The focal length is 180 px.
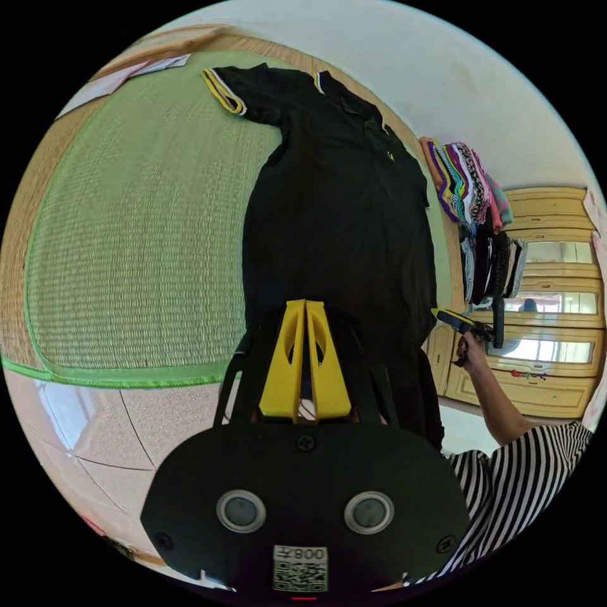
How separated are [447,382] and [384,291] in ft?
5.09

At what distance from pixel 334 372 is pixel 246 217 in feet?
0.58

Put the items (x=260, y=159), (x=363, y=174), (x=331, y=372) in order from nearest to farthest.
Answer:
(x=331, y=372) < (x=260, y=159) < (x=363, y=174)

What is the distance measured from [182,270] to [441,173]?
99.3 cm

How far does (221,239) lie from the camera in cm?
16.0

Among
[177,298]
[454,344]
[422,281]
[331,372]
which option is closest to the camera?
[331,372]

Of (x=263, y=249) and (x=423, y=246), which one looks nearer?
(x=263, y=249)

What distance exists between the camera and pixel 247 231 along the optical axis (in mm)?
173

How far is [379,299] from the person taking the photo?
285 millimetres

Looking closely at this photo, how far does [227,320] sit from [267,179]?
0.17 meters

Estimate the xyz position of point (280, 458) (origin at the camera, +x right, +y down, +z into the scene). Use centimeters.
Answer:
(-0.8, 4.5, 4.3)

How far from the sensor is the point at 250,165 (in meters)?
0.17

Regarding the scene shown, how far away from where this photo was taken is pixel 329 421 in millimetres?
60

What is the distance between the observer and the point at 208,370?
0.497 ft

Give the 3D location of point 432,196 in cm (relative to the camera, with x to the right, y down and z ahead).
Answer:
(50.3, -44.9, 51.7)

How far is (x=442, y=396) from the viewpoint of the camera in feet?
3.99

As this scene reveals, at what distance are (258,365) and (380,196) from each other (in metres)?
0.37

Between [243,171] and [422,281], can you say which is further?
[422,281]

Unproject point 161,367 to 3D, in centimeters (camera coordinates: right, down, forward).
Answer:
(-13.4, 5.3, 12.8)

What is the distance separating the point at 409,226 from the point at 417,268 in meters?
0.10

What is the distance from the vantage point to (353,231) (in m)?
0.25

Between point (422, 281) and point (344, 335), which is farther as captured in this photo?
point (422, 281)

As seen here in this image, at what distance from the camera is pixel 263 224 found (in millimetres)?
181
